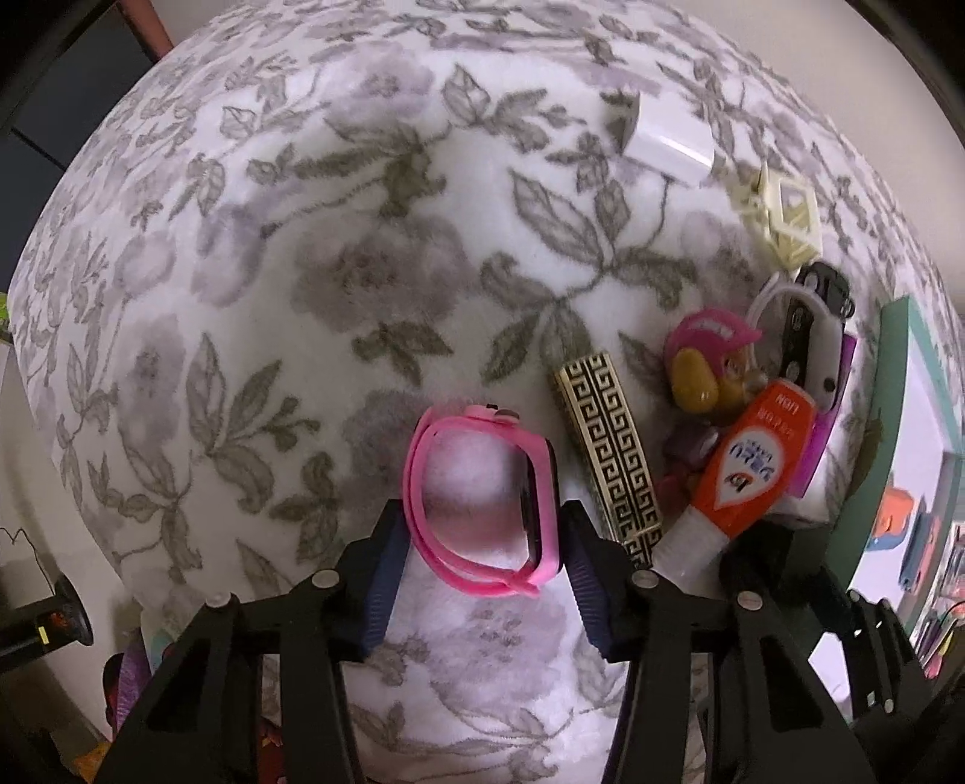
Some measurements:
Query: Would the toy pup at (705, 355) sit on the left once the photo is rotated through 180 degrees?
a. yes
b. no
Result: a
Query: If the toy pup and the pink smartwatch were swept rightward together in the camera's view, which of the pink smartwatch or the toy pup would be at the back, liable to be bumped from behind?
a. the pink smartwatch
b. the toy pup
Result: a
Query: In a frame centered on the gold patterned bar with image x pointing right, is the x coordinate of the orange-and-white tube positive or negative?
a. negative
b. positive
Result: b
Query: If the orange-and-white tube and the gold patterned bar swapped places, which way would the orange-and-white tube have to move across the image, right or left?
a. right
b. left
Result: b
